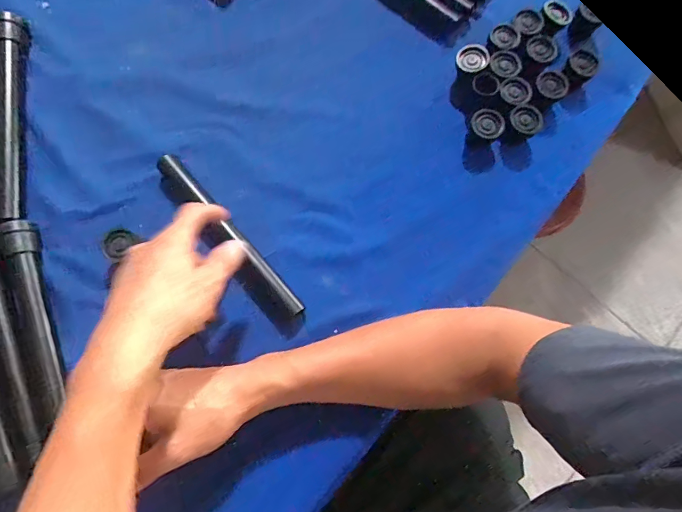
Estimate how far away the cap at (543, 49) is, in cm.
44.9
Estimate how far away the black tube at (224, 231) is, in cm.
42.3
